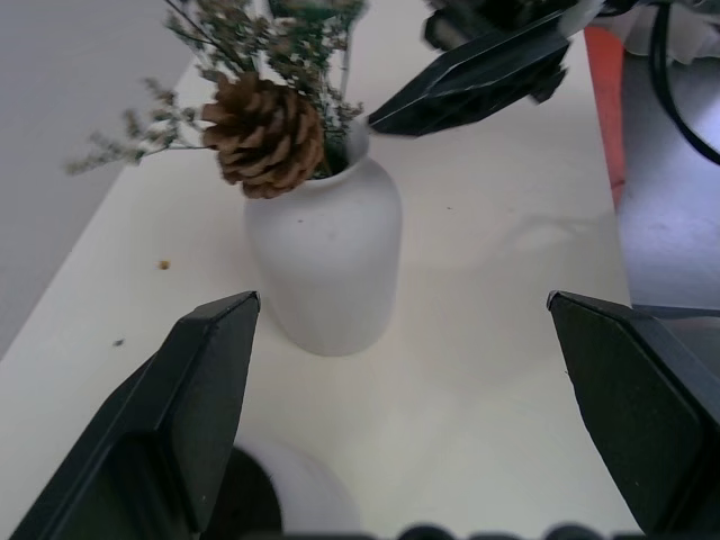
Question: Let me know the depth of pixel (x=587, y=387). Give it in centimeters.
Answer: Pixel (x=587, y=387) sits 9 cm from the camera.

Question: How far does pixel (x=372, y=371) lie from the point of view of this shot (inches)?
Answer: The camera sees pixel (x=372, y=371) at a depth of 11 in.

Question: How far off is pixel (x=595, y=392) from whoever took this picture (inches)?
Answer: Pixel (x=595, y=392) has a depth from the camera of 3 in.

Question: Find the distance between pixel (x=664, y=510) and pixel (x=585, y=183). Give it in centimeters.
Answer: Pixel (x=585, y=183) lies at a distance from pixel (x=664, y=510) of about 32 cm.

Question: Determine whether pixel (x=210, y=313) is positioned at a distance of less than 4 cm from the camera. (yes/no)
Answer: No.

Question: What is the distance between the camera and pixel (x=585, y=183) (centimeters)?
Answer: Looking through the camera, pixel (x=585, y=183) is about 34 cm away.

